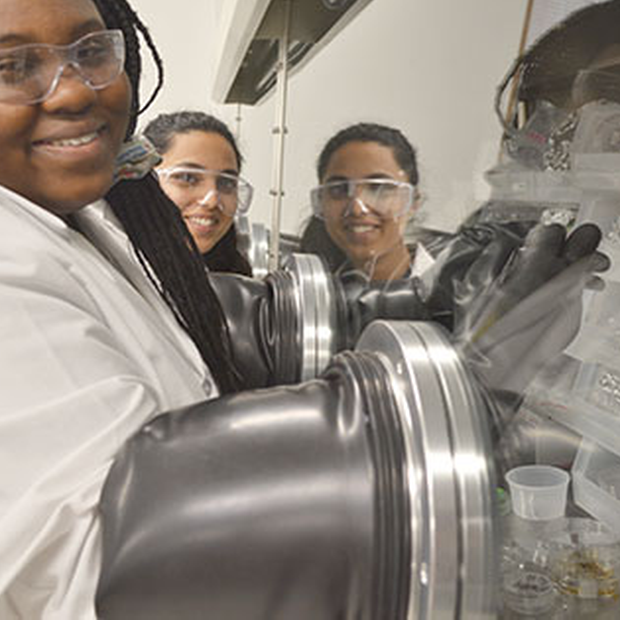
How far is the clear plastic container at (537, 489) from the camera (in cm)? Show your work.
Endpoints: (504, 480), (570, 480)
Real span ~ 4.8 cm
Span in pixels = 570 - 504 = 66 px
Focal length ~ 660 px
Distance = focal length * real span / span in pixels = 660 * 4.8 / 66 = 48.0 cm
